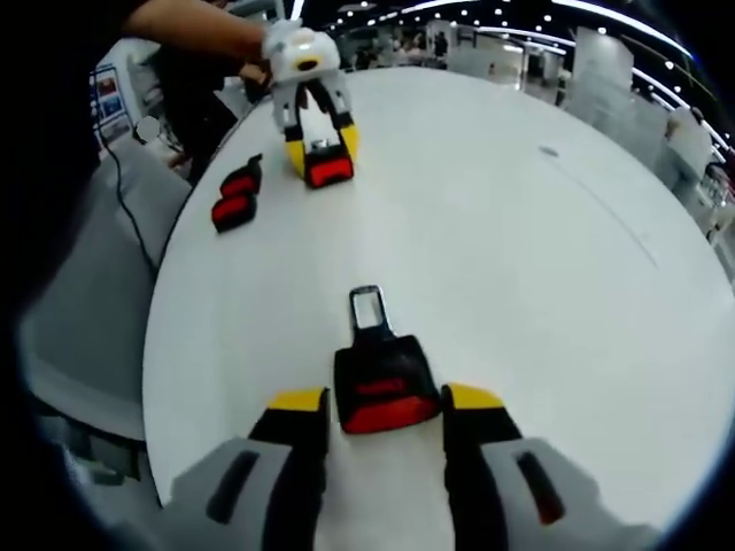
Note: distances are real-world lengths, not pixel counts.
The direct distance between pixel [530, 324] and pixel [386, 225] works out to 0.145m.
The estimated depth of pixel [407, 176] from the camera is 0.258m.
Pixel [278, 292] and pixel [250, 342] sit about 0.046m from each other.
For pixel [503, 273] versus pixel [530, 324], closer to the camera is pixel [530, 324].
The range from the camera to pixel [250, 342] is 0.158m.
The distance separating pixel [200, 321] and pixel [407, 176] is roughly 0.261m.
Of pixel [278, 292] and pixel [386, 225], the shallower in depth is pixel [278, 292].
